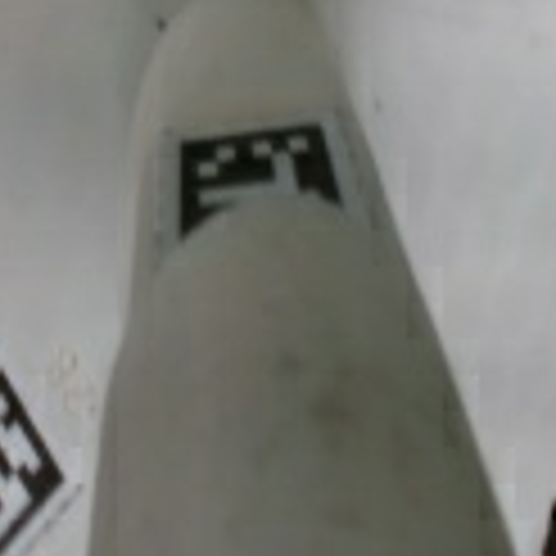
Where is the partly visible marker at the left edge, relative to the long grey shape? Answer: To the left of it
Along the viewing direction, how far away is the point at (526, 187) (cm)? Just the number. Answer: 14.2
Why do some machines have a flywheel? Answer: A flywheel stores energy as it spins, which helps keep the machine's speed steady.
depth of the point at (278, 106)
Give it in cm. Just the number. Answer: 10.4
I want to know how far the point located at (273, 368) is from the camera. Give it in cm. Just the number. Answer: 6.1
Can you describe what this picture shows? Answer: A long, pale grey shape with some dark smudges fills the middle of the view, and a black and white square marker shows near its top. Part of another patterned marker is at the left edge. The picture is blurry, and the background is whitish.
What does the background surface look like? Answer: Pale, whitish and mostly plain
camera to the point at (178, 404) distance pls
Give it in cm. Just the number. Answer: 6.3
